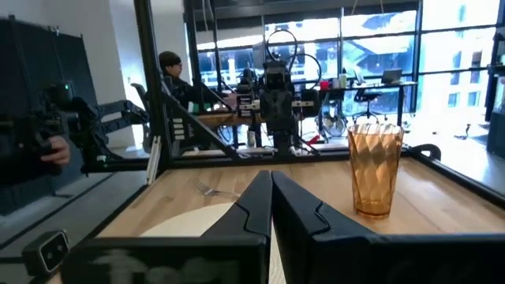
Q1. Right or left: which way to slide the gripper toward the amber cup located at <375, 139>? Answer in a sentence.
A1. For the amber cup located at <375, 139>, it's right.

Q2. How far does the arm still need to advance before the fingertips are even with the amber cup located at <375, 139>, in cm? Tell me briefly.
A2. Close to 29.4cm.

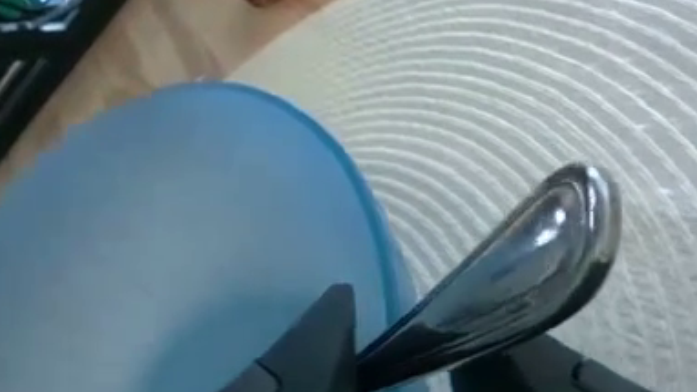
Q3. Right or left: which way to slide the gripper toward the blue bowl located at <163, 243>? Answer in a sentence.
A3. For the blue bowl located at <163, 243>, it's left.

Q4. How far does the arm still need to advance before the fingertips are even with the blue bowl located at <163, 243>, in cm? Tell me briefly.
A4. Close to 9.1cm.

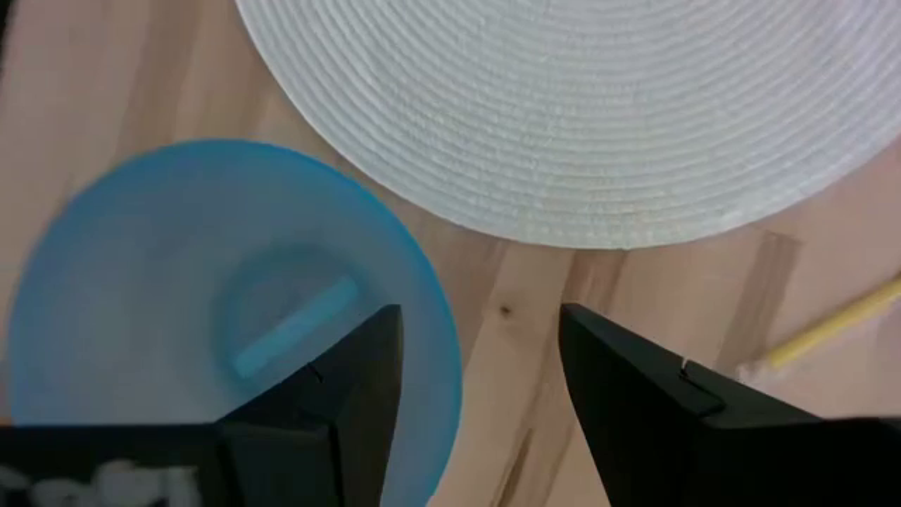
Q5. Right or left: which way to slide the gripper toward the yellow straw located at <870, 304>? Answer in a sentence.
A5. For the yellow straw located at <870, 304>, it's right.

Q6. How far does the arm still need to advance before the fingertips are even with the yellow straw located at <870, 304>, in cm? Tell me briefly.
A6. Close to 9.5cm.

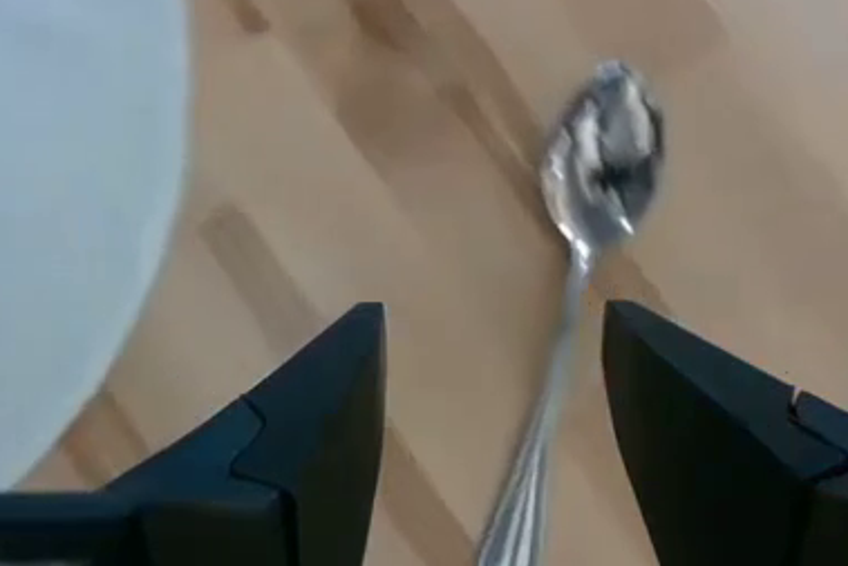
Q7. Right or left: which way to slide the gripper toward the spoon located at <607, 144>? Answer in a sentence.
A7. For the spoon located at <607, 144>, it's right.

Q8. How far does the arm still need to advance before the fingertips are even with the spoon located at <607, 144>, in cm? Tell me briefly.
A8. Close to 14.9cm.

